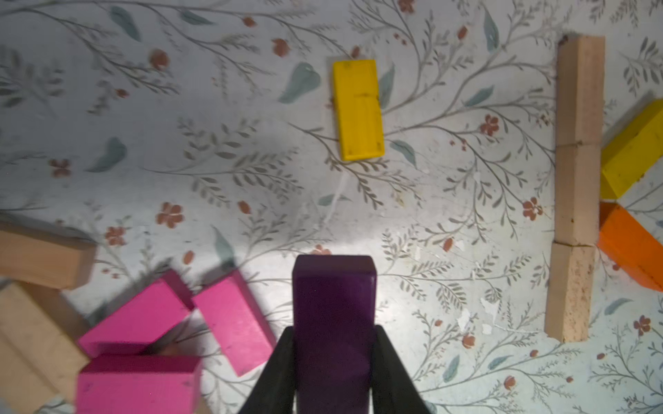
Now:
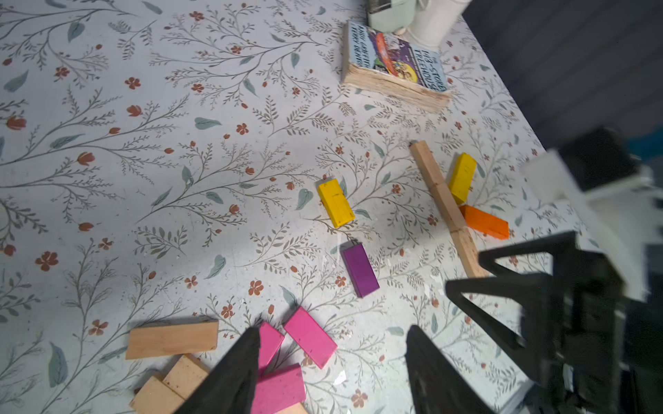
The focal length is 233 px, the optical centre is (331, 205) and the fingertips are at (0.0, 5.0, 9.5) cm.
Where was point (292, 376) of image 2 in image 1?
[176, 383]
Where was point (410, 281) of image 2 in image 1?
[441, 295]
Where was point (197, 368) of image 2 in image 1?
[35, 308]
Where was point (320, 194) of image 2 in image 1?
[332, 84]
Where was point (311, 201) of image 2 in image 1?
[312, 95]
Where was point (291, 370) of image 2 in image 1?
[176, 372]
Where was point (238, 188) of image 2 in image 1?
[176, 18]
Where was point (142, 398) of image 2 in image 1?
out of view
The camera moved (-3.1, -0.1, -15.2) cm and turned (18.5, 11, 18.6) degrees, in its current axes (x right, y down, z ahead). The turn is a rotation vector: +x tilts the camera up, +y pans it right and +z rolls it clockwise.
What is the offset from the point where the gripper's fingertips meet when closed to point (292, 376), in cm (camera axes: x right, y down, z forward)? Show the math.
Match in image 1: (176, 383)
Lens distortion: small
With the camera's turn undone = (176, 383) rotated by (-18.5, -11, -18.6) degrees = (127, 709)
Shift in y = 709 - 376 = 333 px
Pixels from centre = 709 - 205 = 504 px
Depth = (focal length * move down - pixels from centre * move ahead) / shift = (233 * (-0.1) - 504 * (-15.2)) / 333 = (-23.3 - (-7660.8)) / 333 = 7637.5 / 333 = 22.9 cm
Right of the camera: about -3.8 cm
Down from the camera: about 15.8 cm
From the fingertips = (right, down, depth) - fingertips = (-3.8, 15.8, 22.9) - (0.0, 5.0, 9.5) = (-3.8, 10.8, 13.4) cm
Would closing now pinch that exact spot? no
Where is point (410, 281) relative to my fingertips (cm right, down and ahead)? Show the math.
Match in image 1: (441, 295)
Lens distortion: small
With the camera's turn undone = (441, 295) rotated by (-18.5, -11, -18.6) degrees = (440, 343)
Shift in y = 343 - 281 = 62 px
Pixels from centre = 343 - 205 = 138 px
Depth = (focal length * move down - pixels from centre * move ahead) / shift = (233 * (-0.1) - 138 * (-15.2)) / 62 = (-23.3 - (-2097.6)) / 62 = 2074.3 / 62 = 33.5 cm
Right of the camera: about 11.4 cm
Down from the camera: about 10.2 cm
From the fingertips = (right, down, depth) - fingertips = (11.4, 10.2, 33.5) - (0.0, 5.0, 9.5) = (11.4, 5.2, 24.0) cm
Would closing now pinch that exact spot? no
